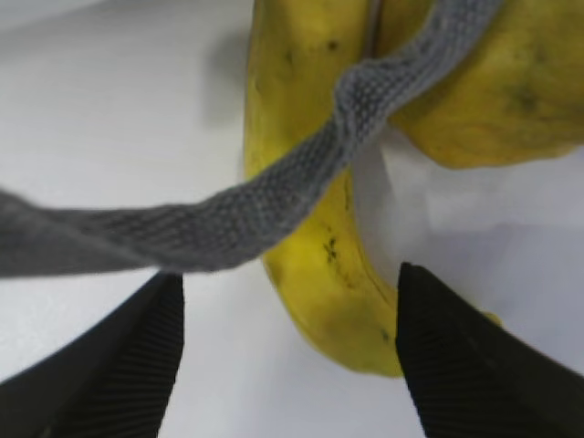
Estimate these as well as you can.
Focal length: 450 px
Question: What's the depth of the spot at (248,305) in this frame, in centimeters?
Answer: 18.2 centimeters

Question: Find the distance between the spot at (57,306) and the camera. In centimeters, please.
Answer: 17.9 centimeters

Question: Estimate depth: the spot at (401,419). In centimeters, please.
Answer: 20.2 centimeters

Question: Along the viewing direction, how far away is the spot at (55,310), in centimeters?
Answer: 17.9 centimeters

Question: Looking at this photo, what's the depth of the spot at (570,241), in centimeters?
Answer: 19.5 centimeters

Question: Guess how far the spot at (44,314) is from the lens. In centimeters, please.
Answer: 17.9 centimeters

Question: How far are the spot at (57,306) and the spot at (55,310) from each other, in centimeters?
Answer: 0.2 centimeters

